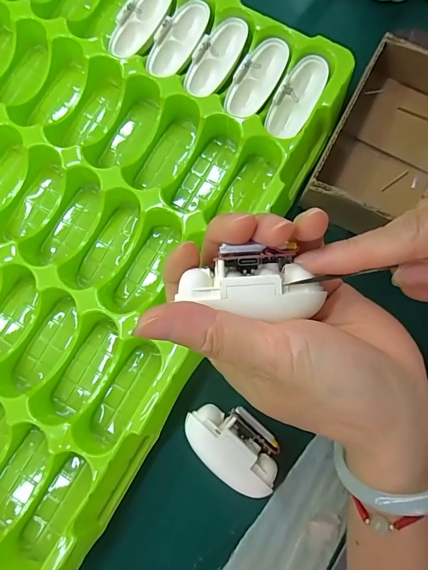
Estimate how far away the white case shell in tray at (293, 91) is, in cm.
27.3
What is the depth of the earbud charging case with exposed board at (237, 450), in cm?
24.5
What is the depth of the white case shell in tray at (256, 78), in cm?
27.3
